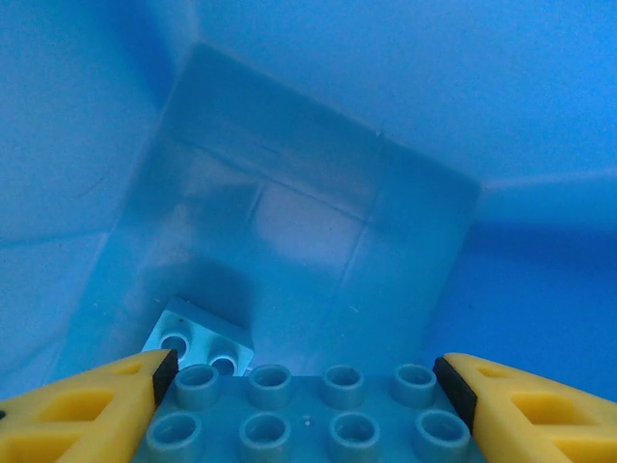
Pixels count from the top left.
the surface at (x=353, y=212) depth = 0.146m
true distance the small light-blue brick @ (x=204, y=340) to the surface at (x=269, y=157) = 0.068m
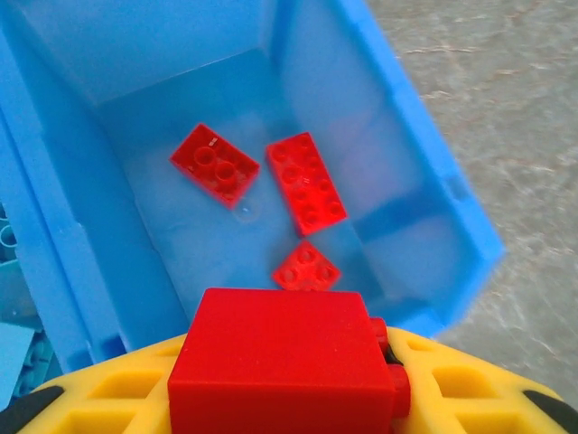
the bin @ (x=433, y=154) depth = 0.144m
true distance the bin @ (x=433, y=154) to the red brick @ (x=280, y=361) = 0.116m
